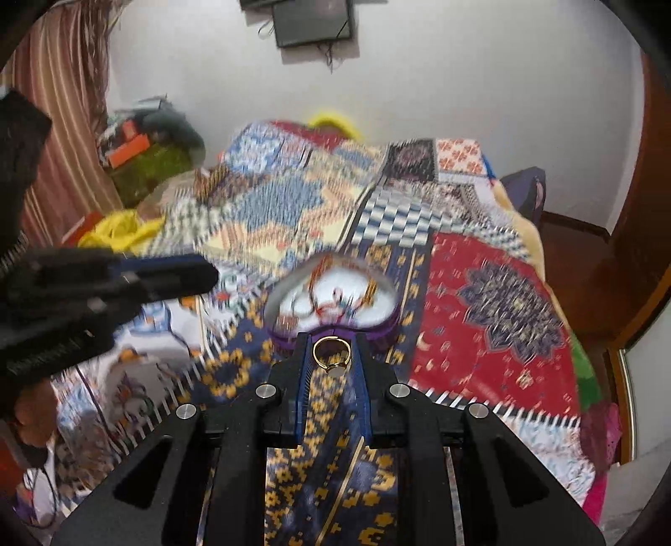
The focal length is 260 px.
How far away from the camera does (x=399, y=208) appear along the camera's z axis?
314 mm

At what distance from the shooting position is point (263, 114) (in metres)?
1.268

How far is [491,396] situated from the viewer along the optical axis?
13.2 centimetres

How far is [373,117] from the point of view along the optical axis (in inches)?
45.86

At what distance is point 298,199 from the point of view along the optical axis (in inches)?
13.28

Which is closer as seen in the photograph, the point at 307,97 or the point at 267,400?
the point at 267,400

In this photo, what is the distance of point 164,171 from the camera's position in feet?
4.354

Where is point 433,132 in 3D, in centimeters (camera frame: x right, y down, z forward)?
(55.7, -76.6, 112.7)

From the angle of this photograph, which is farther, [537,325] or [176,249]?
[176,249]

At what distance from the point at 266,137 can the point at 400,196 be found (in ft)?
1.442

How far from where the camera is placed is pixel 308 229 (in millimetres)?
298

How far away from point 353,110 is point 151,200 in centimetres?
111.7

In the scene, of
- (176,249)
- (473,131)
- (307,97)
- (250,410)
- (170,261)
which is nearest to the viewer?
(250,410)

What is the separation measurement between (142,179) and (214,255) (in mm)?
1477

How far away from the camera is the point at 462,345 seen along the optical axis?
16.8cm

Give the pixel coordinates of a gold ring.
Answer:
(331, 353)

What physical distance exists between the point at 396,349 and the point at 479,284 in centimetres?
10.5

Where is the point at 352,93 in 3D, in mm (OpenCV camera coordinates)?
(129, -952, 1094)
